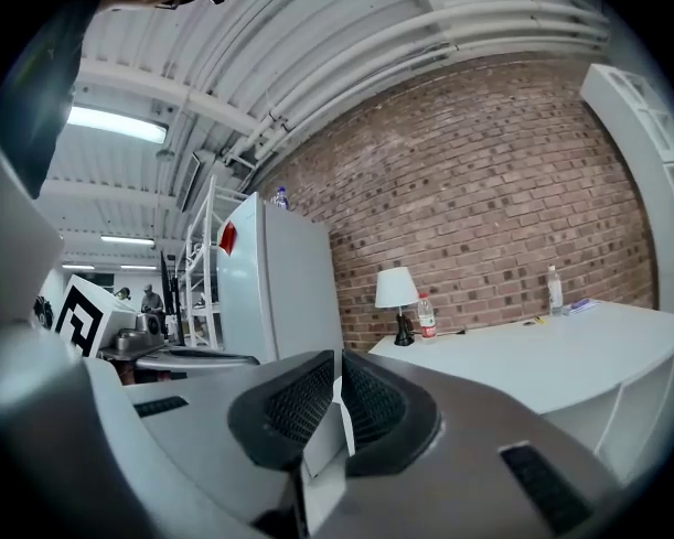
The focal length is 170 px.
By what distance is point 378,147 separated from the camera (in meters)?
0.978

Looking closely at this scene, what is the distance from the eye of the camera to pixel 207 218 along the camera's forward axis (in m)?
0.942

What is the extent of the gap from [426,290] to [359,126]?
129.7cm

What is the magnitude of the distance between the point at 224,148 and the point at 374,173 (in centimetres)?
188.9

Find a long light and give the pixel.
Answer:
[116, 122]

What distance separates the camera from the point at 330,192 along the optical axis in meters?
1.196

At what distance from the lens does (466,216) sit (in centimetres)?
70.6

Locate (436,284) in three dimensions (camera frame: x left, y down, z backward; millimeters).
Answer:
(-515, 80, -791)

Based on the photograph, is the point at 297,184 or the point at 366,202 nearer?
the point at 366,202

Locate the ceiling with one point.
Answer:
(313, 55)

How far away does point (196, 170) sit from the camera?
1.398 m

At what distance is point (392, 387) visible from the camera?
0.190 ft

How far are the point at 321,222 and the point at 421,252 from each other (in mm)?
746

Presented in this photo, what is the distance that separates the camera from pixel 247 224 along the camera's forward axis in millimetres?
680

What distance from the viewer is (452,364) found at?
43.6 centimetres

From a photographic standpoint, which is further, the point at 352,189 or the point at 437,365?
the point at 352,189

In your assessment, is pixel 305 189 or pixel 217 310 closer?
pixel 217 310

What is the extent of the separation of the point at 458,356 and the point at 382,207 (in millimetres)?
859

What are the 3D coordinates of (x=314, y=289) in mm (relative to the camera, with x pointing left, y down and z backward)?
(120, 108, -895)
